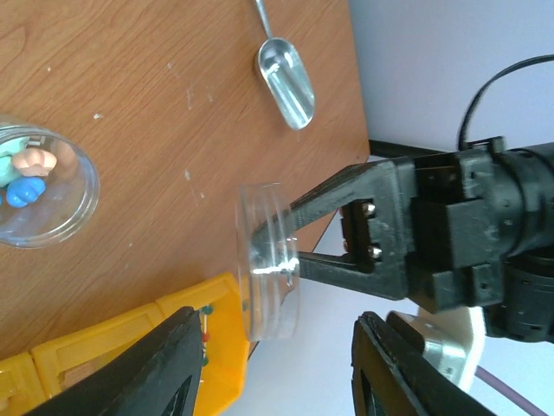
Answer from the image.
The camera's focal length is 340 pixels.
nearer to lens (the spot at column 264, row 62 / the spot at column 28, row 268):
spot at column 28, row 268
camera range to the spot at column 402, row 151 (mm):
824
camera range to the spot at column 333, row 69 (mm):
597
